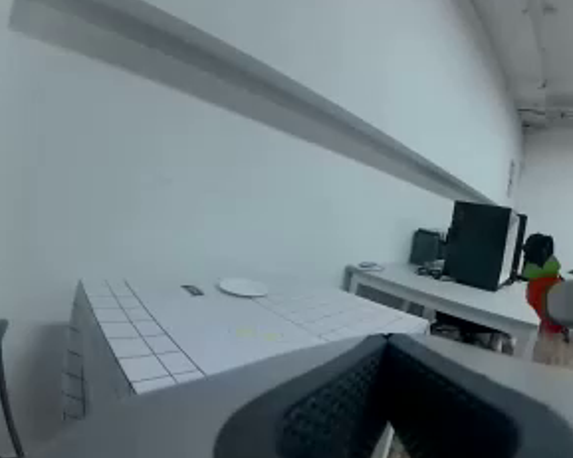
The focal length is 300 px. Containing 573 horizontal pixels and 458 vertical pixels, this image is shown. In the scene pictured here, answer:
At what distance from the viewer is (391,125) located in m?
1.367

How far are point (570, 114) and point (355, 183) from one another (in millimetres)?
4079

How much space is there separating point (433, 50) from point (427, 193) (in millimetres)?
1037

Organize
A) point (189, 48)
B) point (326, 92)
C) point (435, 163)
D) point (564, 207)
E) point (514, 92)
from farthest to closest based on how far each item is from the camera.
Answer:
1. point (564, 207)
2. point (514, 92)
3. point (435, 163)
4. point (326, 92)
5. point (189, 48)

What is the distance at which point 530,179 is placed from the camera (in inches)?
146.23

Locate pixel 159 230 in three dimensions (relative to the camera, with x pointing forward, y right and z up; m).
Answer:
(0.978, -0.400, -0.010)

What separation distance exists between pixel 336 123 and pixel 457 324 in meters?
1.938

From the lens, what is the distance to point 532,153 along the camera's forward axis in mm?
3667

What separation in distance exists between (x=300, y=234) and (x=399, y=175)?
2.748 feet

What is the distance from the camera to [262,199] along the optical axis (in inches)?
46.86

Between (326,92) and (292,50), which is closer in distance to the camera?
(292,50)

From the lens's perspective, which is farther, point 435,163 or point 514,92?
point 514,92

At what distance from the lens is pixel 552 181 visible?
11.306ft

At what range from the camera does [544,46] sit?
200.6cm

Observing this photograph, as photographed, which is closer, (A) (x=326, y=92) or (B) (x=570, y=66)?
(A) (x=326, y=92)

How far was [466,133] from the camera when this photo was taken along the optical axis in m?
2.041

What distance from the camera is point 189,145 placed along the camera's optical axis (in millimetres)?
977

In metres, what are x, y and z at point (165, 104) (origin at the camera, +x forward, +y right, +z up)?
(0.896, -0.385, 0.365)

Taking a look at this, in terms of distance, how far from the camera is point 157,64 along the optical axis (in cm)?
84.7

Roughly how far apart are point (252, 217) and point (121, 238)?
1.508 feet

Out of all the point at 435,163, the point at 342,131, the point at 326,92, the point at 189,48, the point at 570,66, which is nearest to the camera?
the point at 189,48

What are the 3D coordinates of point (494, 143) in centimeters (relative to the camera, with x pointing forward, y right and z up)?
(260.7, 221.0, 92.2)

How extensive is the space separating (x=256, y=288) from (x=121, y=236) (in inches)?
16.93
